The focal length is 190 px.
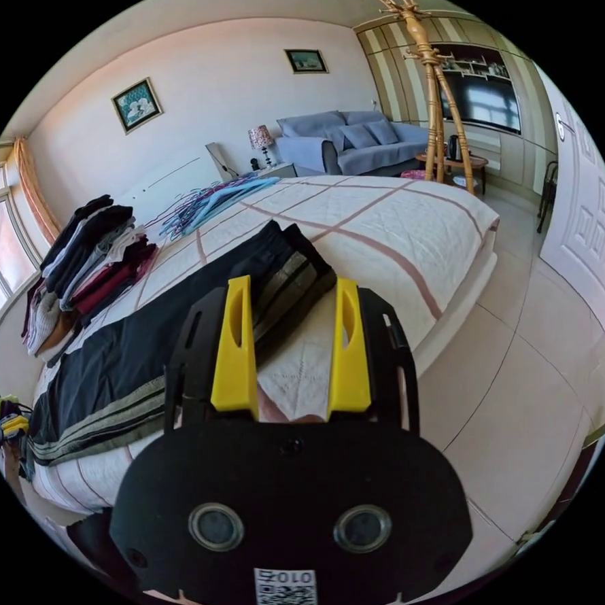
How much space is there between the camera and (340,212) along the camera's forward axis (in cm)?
27.7

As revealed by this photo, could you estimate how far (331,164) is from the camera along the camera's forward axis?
4.520 ft

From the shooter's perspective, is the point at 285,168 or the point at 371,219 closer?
the point at 371,219

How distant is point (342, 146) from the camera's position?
1.788 m

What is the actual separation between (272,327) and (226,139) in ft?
7.886

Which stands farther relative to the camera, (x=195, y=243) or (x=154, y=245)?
(x=154, y=245)

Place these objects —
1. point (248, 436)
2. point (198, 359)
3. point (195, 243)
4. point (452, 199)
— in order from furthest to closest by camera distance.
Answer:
point (195, 243) > point (452, 199) > point (198, 359) > point (248, 436)

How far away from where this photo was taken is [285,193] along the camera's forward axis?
0.489 meters

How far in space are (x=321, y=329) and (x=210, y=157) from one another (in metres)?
2.305

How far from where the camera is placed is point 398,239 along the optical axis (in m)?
0.193

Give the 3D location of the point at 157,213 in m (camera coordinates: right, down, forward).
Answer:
(-1.544, -0.965, 1.544)

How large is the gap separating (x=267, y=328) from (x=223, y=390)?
0.098m

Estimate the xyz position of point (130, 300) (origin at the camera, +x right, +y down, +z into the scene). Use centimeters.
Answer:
(-43.3, -0.8, 35.9)

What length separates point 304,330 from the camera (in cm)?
16.3

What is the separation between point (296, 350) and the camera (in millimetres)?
156

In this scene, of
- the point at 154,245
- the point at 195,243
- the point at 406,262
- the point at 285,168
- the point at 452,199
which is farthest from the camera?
the point at 285,168

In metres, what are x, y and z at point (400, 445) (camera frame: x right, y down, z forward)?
(0.030, 0.043, 0.043)

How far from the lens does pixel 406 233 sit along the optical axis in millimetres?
197

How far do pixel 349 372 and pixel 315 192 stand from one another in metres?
0.451

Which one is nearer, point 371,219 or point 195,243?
point 371,219

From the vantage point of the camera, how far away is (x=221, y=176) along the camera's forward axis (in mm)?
1680

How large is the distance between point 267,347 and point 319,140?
5.677 feet

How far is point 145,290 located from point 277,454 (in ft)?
1.570
